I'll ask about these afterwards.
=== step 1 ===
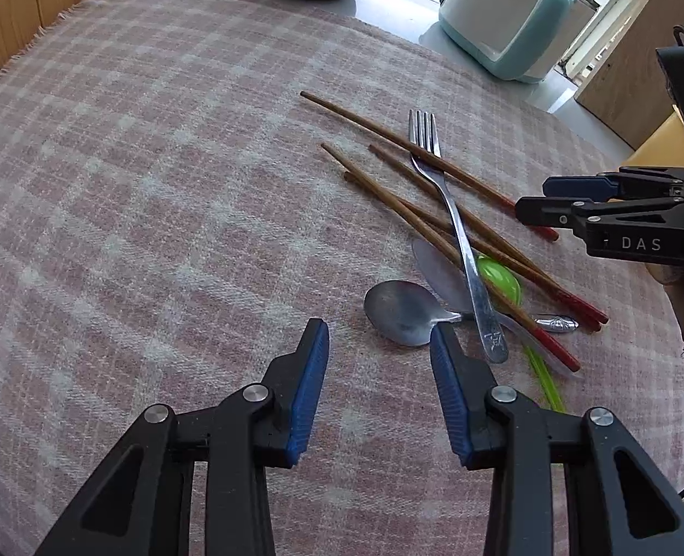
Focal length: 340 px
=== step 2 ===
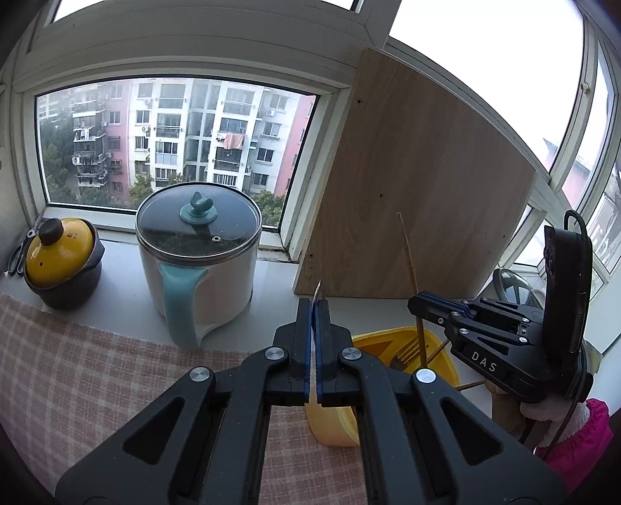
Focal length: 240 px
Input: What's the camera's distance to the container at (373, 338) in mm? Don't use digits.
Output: Two hundred twenty-nine millimetres.
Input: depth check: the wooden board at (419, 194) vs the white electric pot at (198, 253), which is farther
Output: The wooden board.
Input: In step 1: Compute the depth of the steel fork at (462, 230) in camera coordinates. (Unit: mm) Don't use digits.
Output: One hundred ninety millimetres.
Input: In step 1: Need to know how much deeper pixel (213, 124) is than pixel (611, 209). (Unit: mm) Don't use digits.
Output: Fifty-nine millimetres.
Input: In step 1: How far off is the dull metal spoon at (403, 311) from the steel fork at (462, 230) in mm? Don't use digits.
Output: Sixty-four millimetres.
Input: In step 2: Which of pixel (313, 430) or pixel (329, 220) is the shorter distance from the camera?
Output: Pixel (313, 430).
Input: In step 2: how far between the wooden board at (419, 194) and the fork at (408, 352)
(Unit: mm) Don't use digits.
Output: Two hundred forty-six millimetres.
